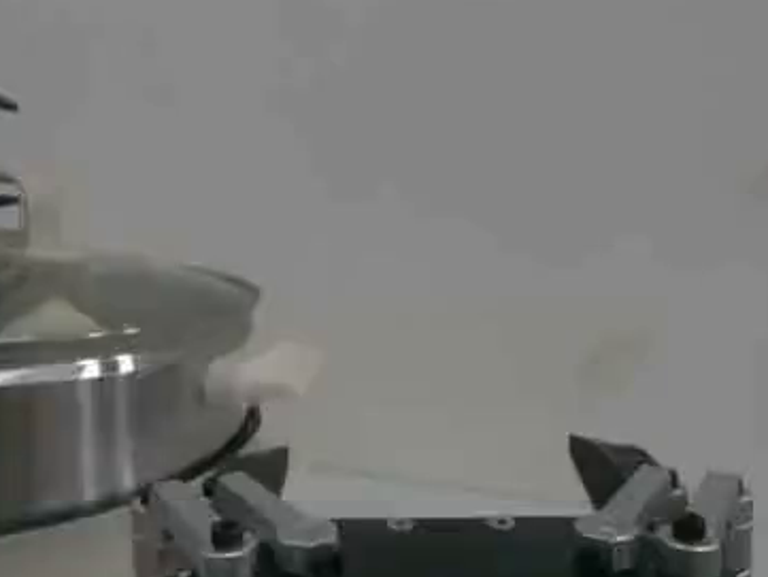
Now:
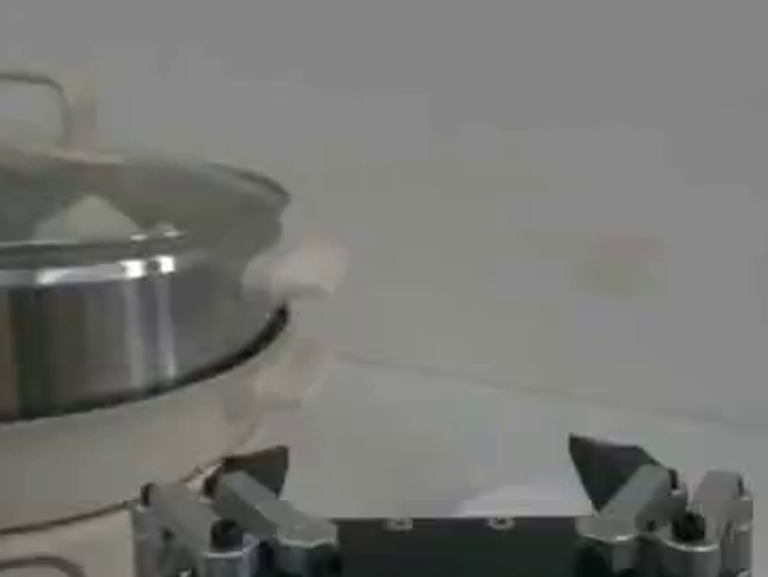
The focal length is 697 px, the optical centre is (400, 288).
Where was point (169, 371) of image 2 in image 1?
[125, 482]
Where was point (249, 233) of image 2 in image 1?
[217, 330]
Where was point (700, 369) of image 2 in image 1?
[699, 466]
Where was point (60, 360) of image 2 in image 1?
[4, 472]
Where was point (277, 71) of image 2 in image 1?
[255, 179]
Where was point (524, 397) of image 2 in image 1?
[517, 503]
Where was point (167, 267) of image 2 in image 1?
[126, 367]
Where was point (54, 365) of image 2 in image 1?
out of view
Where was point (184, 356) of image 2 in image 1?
[142, 466]
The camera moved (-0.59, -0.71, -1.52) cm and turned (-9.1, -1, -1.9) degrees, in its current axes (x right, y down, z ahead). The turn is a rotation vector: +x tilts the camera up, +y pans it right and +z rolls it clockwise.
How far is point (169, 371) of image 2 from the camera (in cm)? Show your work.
In image 1: (125, 482)
Lens distortion: small
With the camera's turn undone = (125, 482) rotated by (9.1, 1, 1.9) degrees = (143, 357)
Parallax in x = 143 - 169 = -26 px
Pixels from centre = 143 - 400 = -257 px
Depth = (focal length · move right - pixels from centre · move ahead) / parallax = (697 · (-0.59) - (-257) · (-1.52)) / (-26) = (-411.23 - 390.64) / (-26) = -801.87 / (-26) = 30.8 cm
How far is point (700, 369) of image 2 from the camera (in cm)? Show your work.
In image 1: (699, 466)
Lens distortion: small
With the camera's turn undone = (699, 466) rotated by (9.1, 1, 1.9) degrees = (701, 362)
Parallax in y = 362 - 369 = -7 px, too small to triangulate
Estimated depth ≈ 67.2 cm
